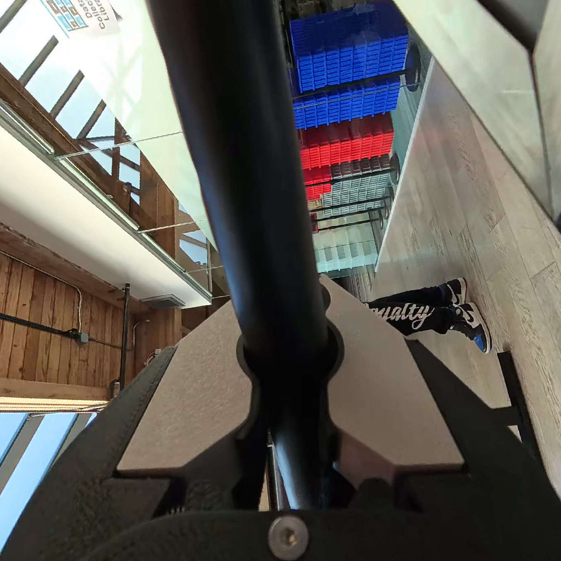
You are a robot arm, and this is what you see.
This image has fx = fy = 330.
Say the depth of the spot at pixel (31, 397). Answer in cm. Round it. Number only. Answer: 260
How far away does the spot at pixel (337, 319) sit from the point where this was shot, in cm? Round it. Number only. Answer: 10
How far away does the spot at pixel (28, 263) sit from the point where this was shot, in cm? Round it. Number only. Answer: 318
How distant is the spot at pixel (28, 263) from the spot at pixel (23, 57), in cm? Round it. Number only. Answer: 202
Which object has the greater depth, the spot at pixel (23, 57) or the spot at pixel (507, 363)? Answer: spot at pixel (23, 57)
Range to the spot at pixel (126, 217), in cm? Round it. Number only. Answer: 296
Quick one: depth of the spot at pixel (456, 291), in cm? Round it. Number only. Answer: 184
